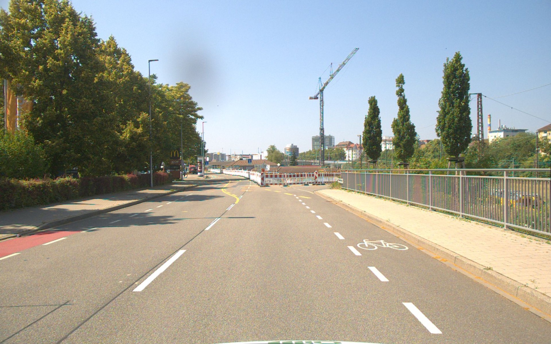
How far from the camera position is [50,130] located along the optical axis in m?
26.0

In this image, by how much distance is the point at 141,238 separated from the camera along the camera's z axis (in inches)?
426

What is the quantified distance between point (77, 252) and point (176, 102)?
193 feet

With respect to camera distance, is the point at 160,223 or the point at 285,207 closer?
the point at 160,223

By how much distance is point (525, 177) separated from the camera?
9.58 m

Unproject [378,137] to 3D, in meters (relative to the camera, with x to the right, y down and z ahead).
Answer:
(6.83, -2.09, 31.94)

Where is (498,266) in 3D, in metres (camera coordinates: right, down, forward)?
(3.20, 1.36, 6.80)

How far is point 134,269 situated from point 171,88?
6523 centimetres

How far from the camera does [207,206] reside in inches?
785

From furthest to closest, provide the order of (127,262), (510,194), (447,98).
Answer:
(447,98), (510,194), (127,262)

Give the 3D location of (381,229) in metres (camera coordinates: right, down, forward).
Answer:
(2.65, 1.49, 12.03)

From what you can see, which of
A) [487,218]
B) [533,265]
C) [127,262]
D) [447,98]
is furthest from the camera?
[447,98]

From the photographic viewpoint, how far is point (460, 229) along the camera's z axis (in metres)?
10.5

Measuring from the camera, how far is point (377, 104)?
32141mm

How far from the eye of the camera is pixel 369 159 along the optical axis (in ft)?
106

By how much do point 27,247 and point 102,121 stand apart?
16.6 meters

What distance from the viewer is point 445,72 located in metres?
18.0

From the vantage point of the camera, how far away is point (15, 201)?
17.0 meters

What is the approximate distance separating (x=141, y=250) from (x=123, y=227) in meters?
4.34

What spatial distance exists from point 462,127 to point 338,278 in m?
13.1

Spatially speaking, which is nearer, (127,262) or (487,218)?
(127,262)

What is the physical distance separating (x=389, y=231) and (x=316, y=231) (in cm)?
185

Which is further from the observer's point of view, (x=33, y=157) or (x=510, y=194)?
(x=33, y=157)
